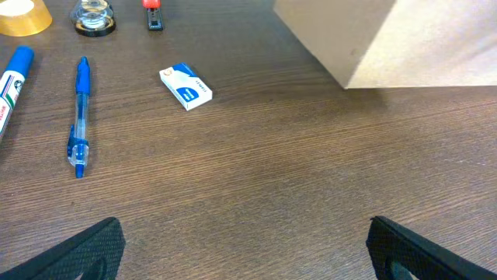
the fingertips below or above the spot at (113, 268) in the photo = Above.
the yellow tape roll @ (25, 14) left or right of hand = Left.
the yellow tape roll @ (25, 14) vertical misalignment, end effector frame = 7.6 centimeters up.
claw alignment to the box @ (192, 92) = 5.6 centimeters left, 0.4 centimeters up.
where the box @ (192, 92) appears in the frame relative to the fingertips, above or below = Above.
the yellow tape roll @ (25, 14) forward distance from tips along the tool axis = 23.7 centimeters.
